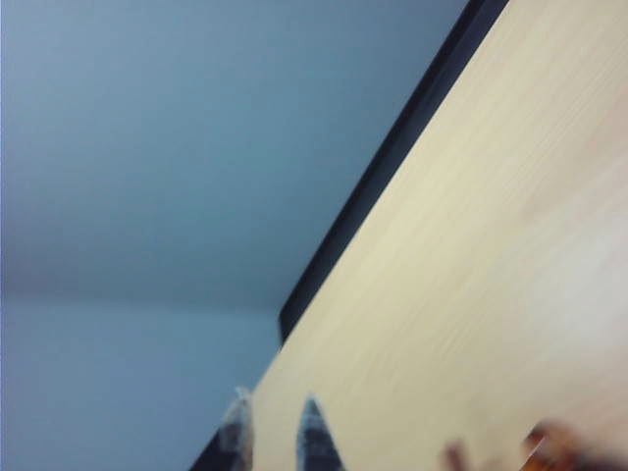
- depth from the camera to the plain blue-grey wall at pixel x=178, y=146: 1.67 m
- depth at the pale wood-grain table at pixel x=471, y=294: 0.44 m
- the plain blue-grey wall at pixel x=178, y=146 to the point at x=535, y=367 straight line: 1.55 m
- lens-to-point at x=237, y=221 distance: 2.05 m
